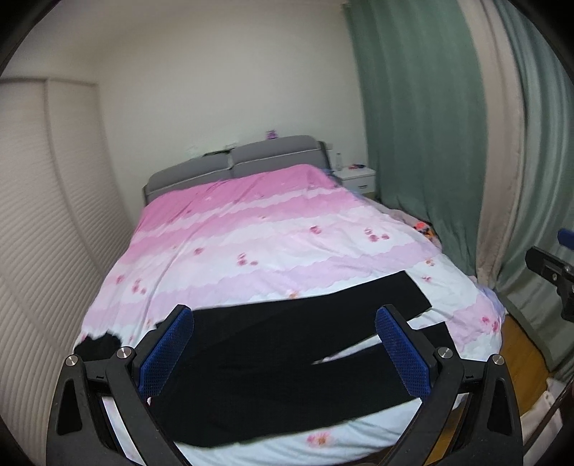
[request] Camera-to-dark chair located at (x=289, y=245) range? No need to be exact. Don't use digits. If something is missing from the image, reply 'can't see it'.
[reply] can't see it
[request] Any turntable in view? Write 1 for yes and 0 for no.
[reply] 0
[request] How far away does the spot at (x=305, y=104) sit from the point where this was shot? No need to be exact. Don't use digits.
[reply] Two hundred centimetres
